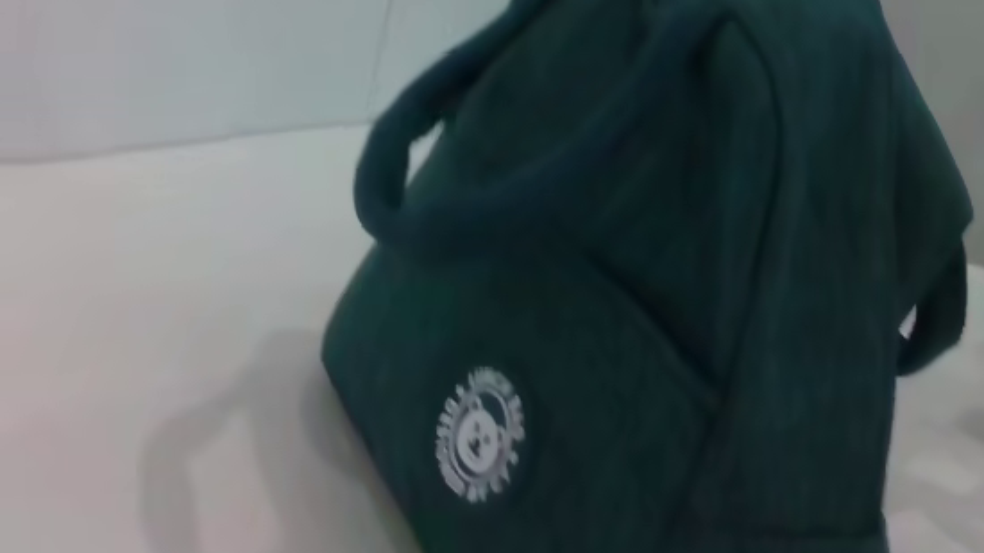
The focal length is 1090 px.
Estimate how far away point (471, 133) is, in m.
0.33
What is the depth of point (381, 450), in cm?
35.7
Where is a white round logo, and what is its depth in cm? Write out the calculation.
Location: (480, 441)
Opposite edges: (462, 497), (496, 371)
Size in pixels = sqrt((496 - 462)**2 + (497 - 371)**2) = 131 px
Actual size ~ 3.8 cm
Depth = focal length * actual size / size in pixels = 1090 * 3.8 / 131 = 31.6 cm
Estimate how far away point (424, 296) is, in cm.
34.3
